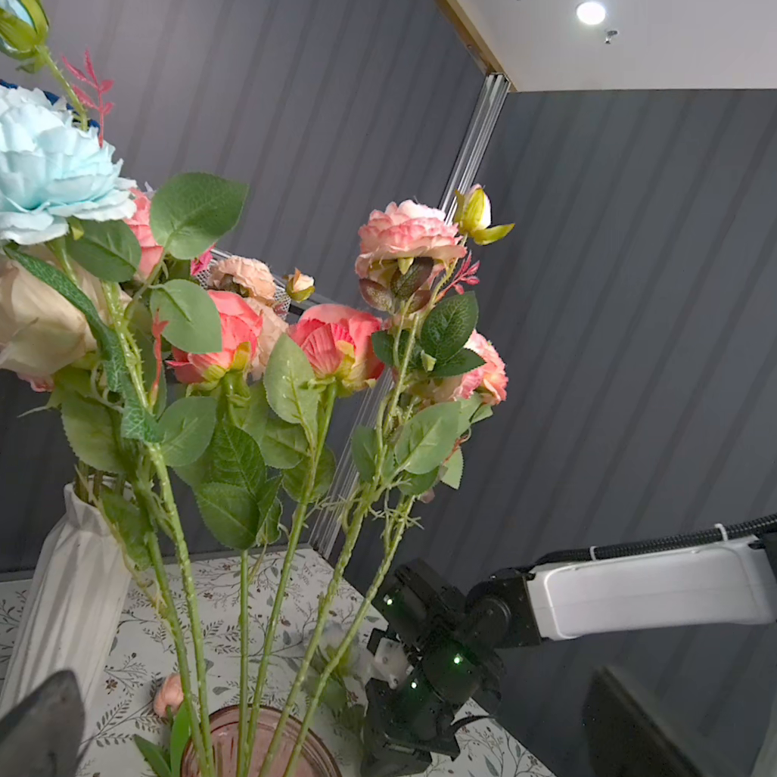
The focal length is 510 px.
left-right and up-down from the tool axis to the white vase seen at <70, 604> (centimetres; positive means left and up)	[22, -25]
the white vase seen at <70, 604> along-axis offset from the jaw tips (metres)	0.26
